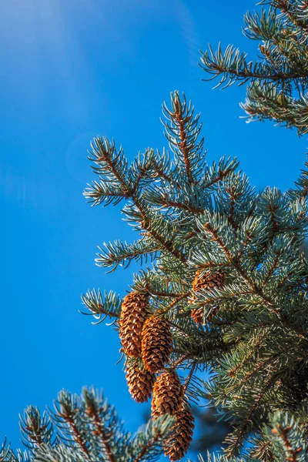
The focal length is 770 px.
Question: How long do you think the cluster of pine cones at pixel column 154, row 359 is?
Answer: About 203 mm.

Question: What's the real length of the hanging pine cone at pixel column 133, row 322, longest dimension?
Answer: About 78 mm.

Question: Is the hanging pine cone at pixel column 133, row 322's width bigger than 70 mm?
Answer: Nope.

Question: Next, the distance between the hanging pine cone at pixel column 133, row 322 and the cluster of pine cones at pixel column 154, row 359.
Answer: About 60 mm.

